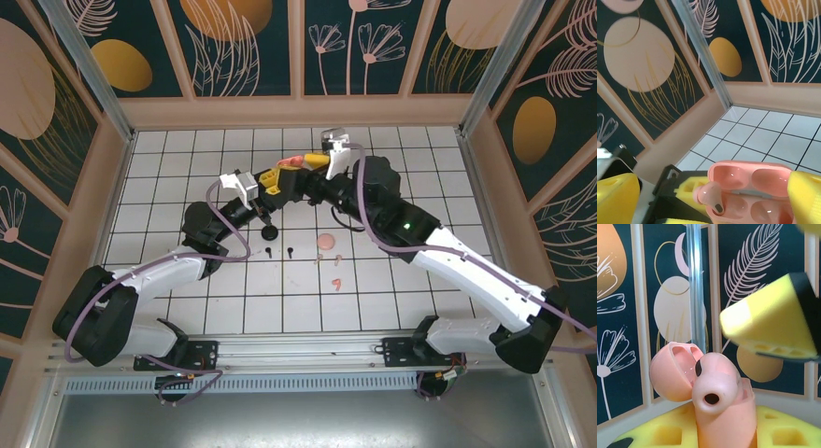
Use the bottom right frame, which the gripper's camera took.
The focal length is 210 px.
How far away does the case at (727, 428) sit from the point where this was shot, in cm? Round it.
6 cm.
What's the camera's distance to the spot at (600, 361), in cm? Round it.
56 cm.
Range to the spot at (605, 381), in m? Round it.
0.58 m.
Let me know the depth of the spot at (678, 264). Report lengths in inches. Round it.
31 in.
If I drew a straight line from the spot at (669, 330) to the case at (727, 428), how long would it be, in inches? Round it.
28 in.
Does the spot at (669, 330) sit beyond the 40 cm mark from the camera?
Yes.
